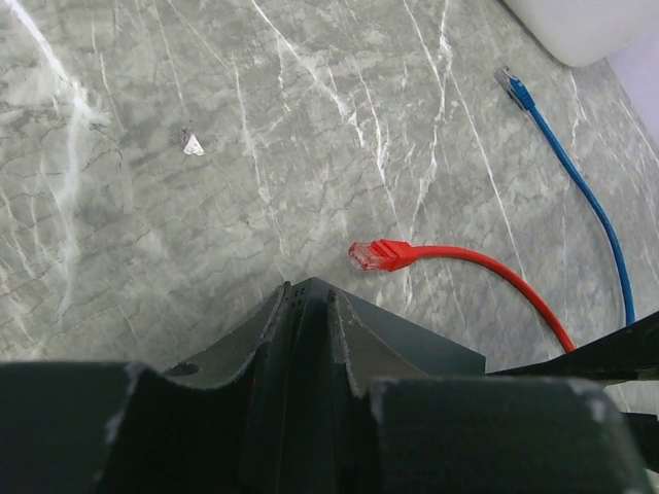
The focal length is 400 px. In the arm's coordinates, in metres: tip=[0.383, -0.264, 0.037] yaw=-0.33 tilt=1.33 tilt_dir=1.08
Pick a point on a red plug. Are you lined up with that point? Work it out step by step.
Red plug: at (381, 254)
Going straight down, the gripper lands at: (305, 300)
Error right in the image ≈ 0.049 m
Error up in the image ≈ 0.035 m
Image right, in the arm's axes = (cos(yaw), sin(yaw)) = (cos(-0.33), sin(-0.33)) = (0.946, -0.324)
Image up, in the arm's axes = (-sin(yaw), cos(yaw)) = (0.324, 0.946)
Move = error right * image right + error up * image up = 0.049 * (0.946, -0.324) + 0.035 * (0.324, 0.946) = (0.058, 0.017) m
New position = tip + move = (0.383, -0.264) + (0.058, 0.017) = (0.441, -0.247) m
Distance to move = sqrt(0.058^2 + 0.017^2) = 0.060 m
Lined up (within 0.02 m)? 0.060 >= 0.02, so no
